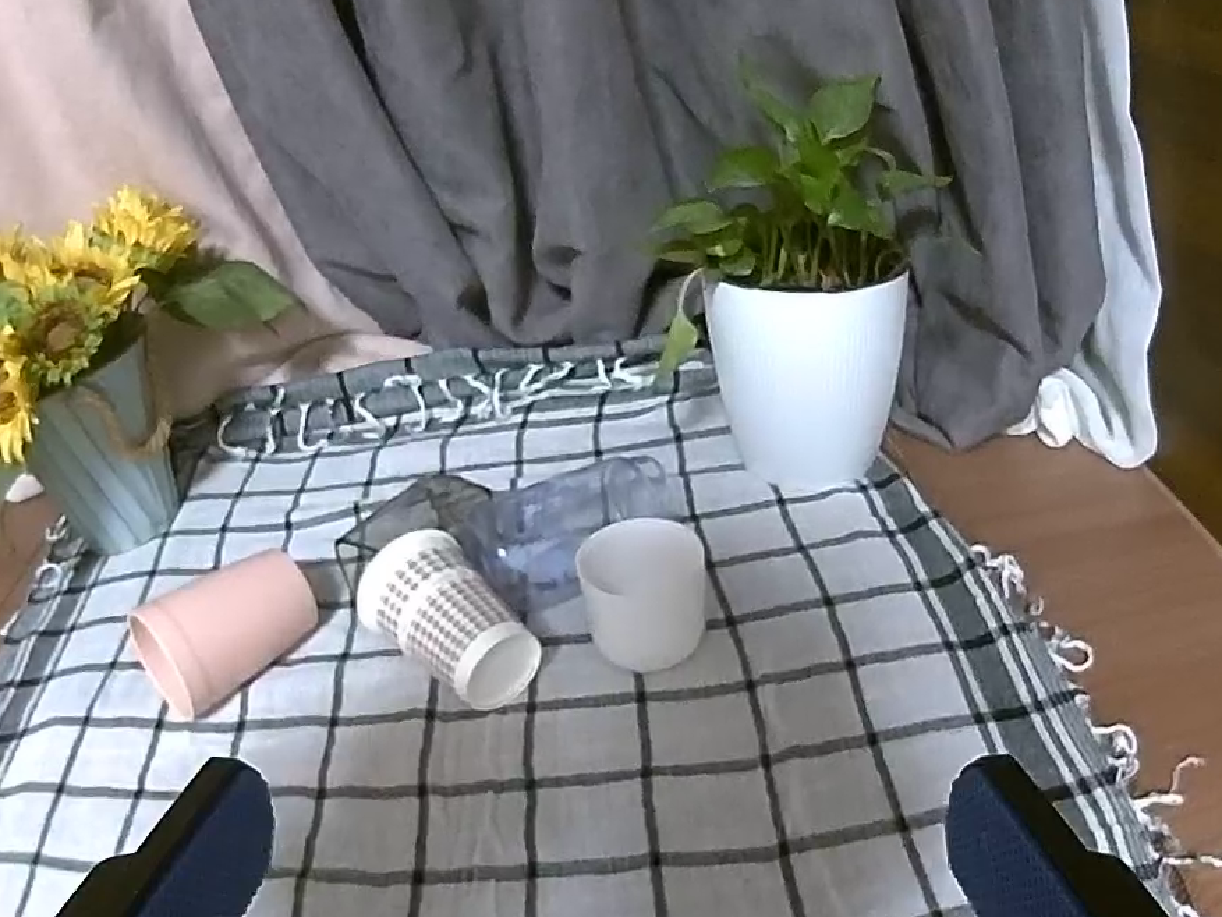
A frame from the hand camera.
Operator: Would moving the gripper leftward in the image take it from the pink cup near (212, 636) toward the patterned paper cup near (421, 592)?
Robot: no
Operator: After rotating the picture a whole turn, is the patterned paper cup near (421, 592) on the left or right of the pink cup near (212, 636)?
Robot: right
